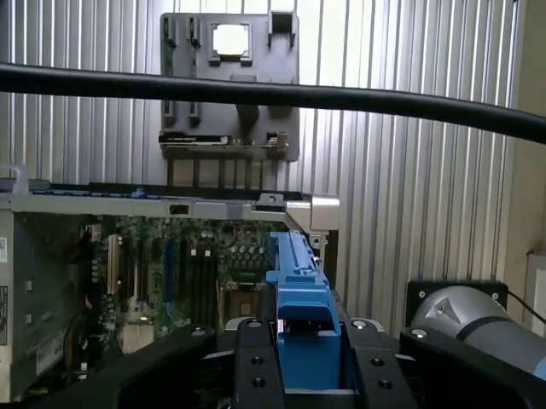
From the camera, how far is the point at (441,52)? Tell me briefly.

The point at (441,52) appears at a camera distance of 51.6 cm.

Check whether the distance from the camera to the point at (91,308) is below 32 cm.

no

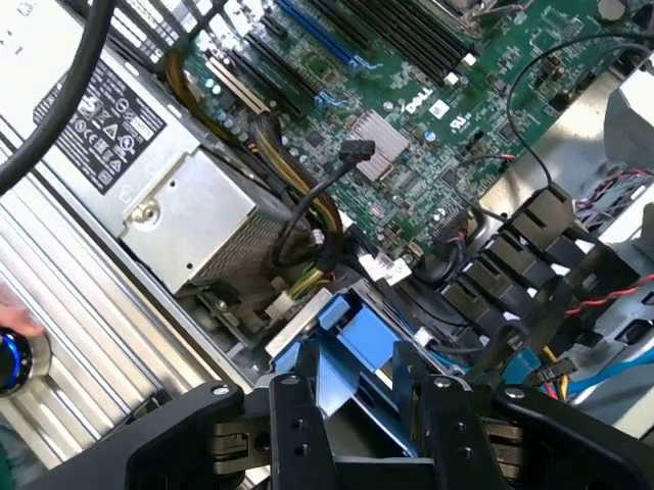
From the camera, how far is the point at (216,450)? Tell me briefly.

The point at (216,450) appears at a camera distance of 9.7 cm.

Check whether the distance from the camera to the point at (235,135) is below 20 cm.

no

